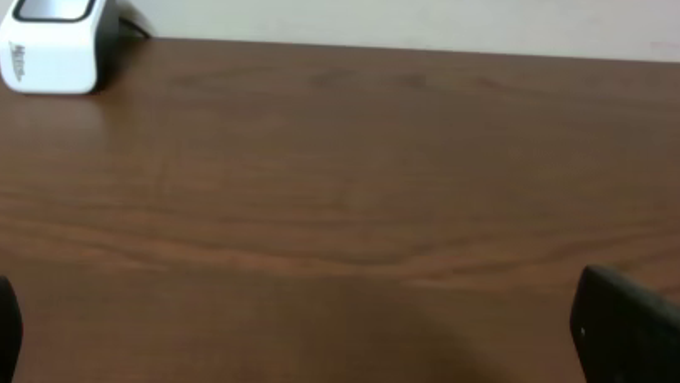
**Give me the range from the camera to the scanner. Answer in cm. Round it. Format: JSON**
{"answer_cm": 47}

**What lateral offset do the fingertips have to make up to be aligned with the scanner, in cm? Round it. Format: JSON Positive means right.**
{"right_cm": -20}

